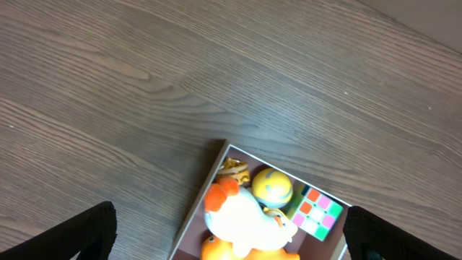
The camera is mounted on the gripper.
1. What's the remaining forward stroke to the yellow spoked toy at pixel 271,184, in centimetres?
18.6 centimetres
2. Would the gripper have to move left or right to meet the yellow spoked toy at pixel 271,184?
Right
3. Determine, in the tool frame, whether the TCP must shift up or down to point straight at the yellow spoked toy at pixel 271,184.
Down
